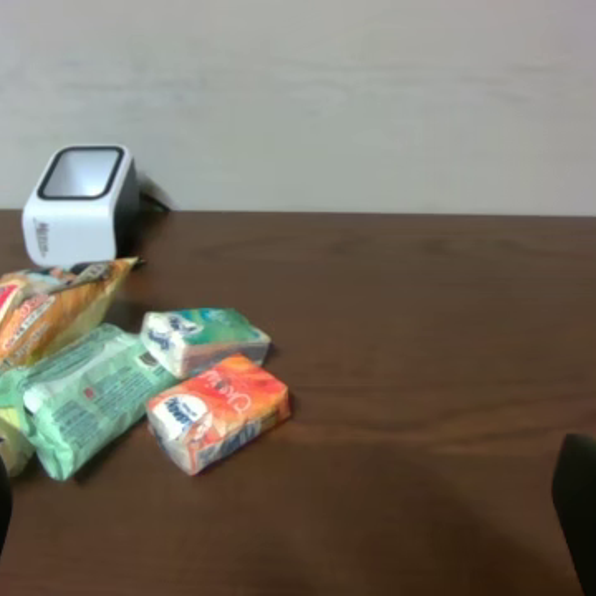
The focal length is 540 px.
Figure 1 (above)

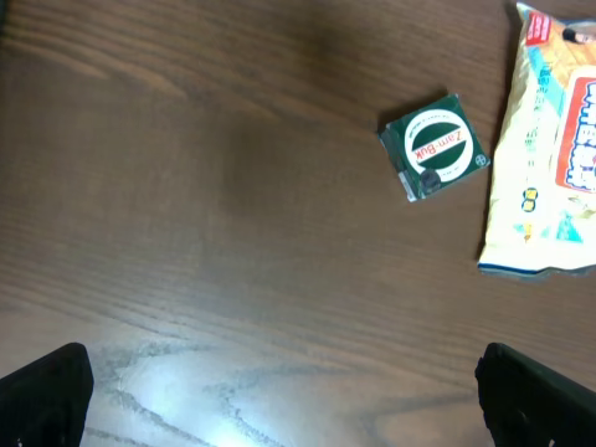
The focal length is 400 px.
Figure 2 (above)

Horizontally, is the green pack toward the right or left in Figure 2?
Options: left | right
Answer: right
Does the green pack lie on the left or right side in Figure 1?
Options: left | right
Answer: left
